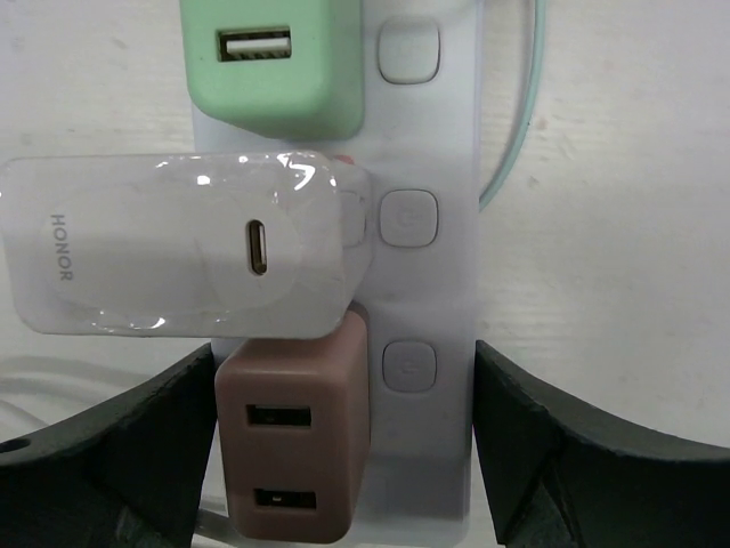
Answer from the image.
If you measured from the camera, how much farther would the spot at pixel 493,407 be than the brown plug located at 297,444?
=> 1.1 inches.
Is the gap between the camera and the green plug smaller than 2.1 inches?
=> No.
Tell me how far into the scene the white plug located at 170,257 sits, measured from the camera.
=> 3.0 inches.
Quick one: depth of the spot at pixel 24,164?
=> 3.0 inches.
